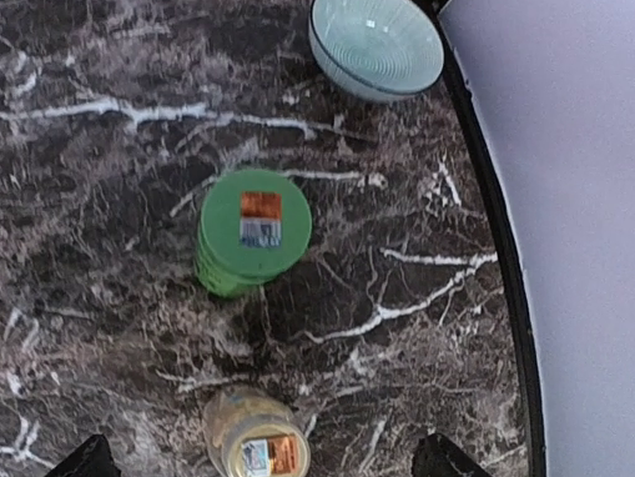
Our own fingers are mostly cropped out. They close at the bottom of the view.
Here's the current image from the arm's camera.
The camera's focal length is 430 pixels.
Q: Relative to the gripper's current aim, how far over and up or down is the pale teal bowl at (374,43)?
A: Relative to where the gripper currently aims, the pale teal bowl lies 0.089 m to the right and 0.100 m up.
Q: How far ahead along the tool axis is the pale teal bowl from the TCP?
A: The remaining forward travel before the fingers are even with the pale teal bowl is 0.299 m.
